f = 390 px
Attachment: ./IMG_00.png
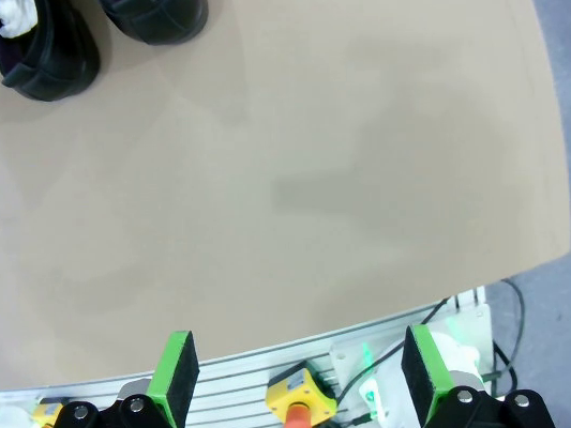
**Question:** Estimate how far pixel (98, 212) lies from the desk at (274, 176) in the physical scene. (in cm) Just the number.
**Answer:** 17.6

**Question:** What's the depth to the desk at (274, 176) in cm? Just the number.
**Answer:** 33.5

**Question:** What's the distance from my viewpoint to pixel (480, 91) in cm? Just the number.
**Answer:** 30.5

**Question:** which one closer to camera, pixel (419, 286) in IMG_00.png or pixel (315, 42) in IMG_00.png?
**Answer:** pixel (315, 42) in IMG_00.png

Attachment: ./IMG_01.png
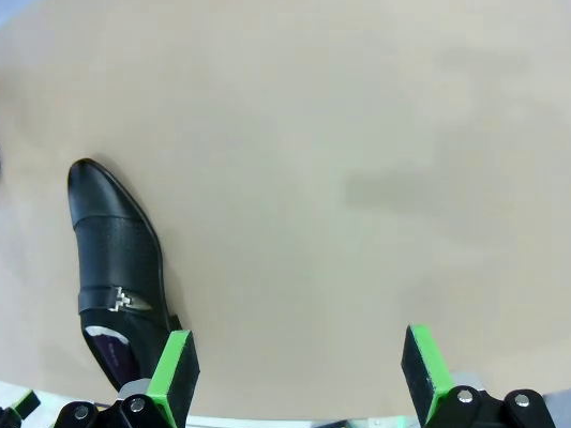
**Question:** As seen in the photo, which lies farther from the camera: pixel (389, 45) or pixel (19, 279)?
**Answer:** pixel (19, 279)

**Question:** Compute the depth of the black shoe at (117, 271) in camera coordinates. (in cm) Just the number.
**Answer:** 36.7

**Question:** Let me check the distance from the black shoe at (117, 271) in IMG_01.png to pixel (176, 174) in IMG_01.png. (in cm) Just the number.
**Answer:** 11.6

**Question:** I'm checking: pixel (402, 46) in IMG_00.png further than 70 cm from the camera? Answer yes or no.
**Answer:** no

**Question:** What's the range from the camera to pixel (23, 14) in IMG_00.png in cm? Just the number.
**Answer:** 24.7

